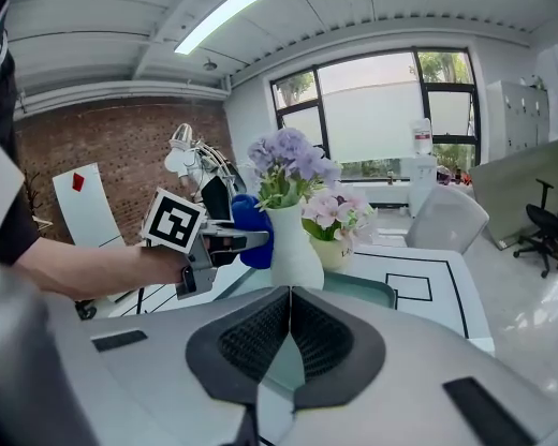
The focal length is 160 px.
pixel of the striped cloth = no striped cloth in view
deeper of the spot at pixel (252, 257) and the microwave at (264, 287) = microwave not visible
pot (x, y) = (294, 246)
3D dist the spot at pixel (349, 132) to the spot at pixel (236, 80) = 2.5 metres
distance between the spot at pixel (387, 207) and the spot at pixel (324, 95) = 2.2 metres
